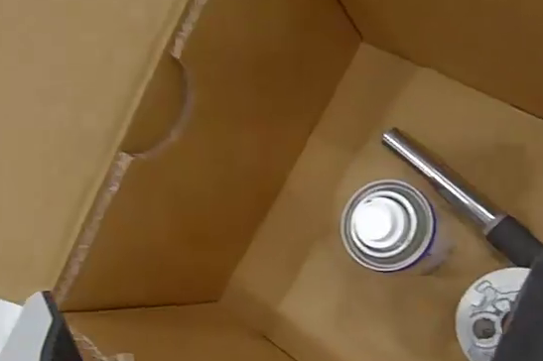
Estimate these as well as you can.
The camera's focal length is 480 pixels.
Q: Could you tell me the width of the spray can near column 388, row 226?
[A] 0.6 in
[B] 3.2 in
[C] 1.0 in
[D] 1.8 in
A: D
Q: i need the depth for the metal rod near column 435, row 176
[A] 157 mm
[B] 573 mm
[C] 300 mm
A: C
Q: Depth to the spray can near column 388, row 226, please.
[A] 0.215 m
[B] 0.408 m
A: A
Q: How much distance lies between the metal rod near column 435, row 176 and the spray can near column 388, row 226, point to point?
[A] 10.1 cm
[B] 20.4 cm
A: A
